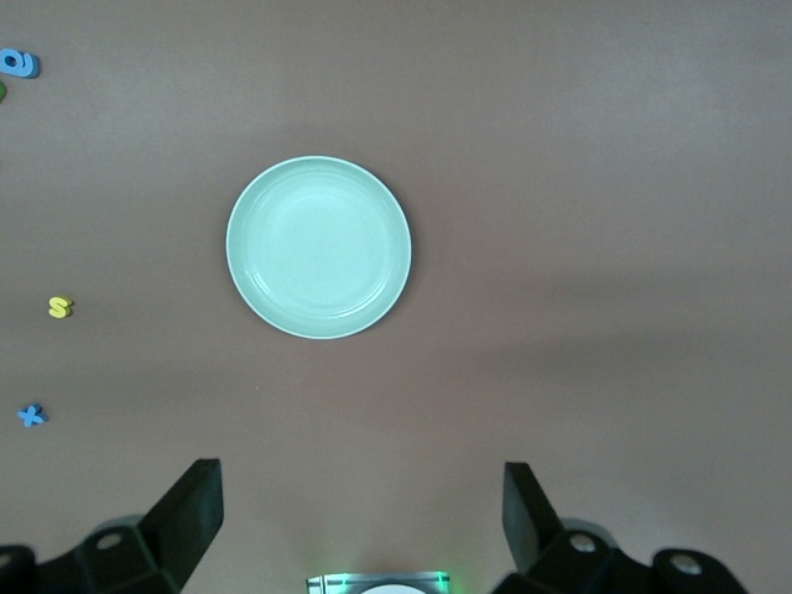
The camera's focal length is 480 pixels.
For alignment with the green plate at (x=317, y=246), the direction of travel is left.
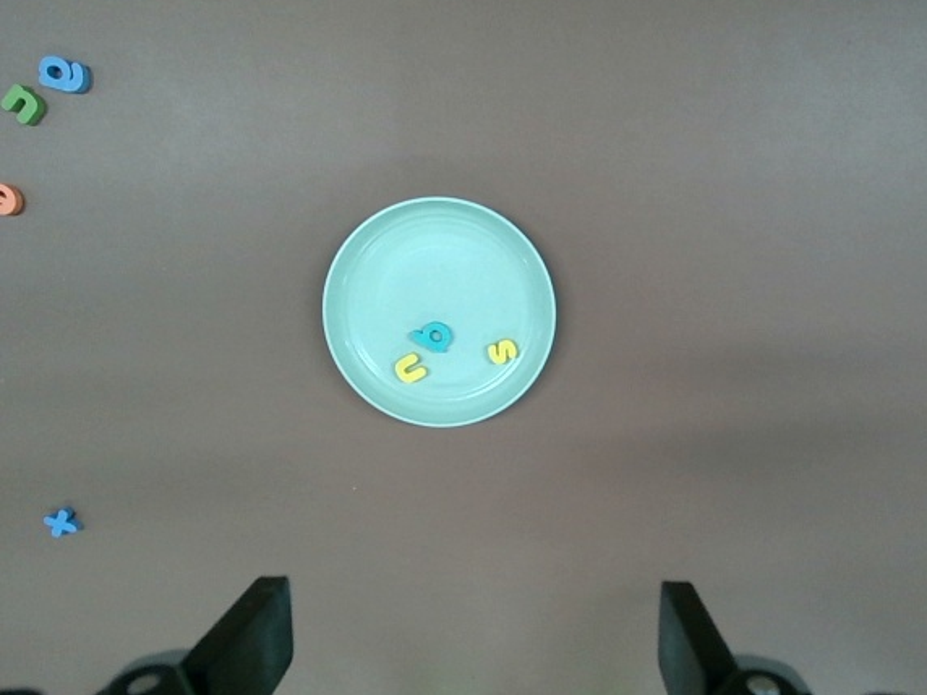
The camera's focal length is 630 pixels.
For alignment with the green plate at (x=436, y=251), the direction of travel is left.
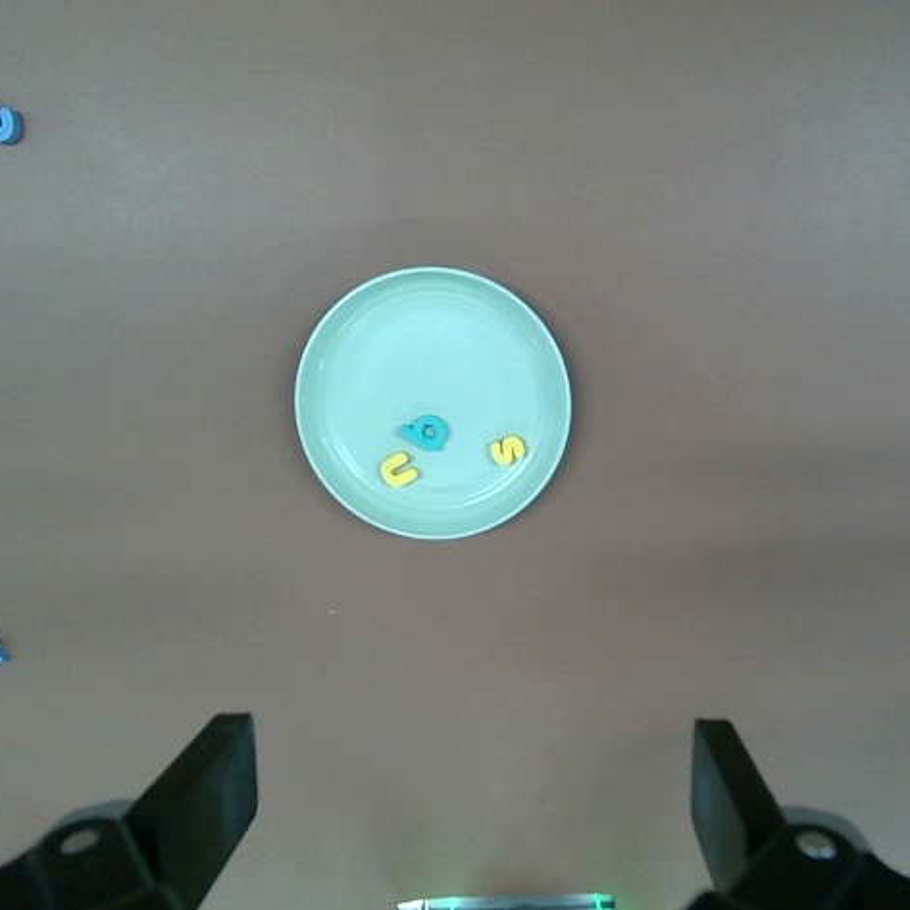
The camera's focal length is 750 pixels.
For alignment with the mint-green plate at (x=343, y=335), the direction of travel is left.
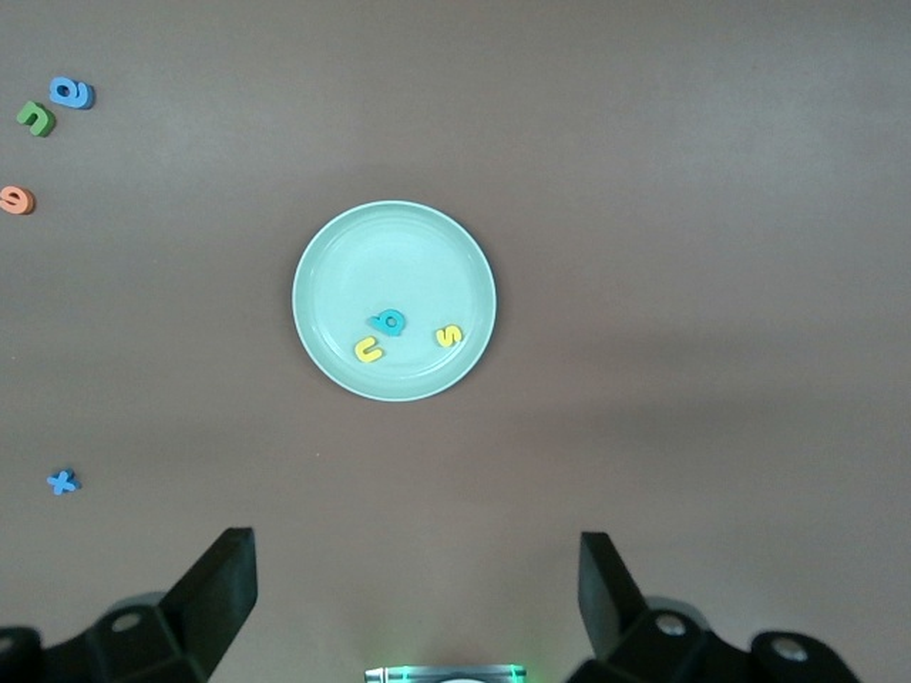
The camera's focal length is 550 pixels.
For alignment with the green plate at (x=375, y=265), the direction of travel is left.
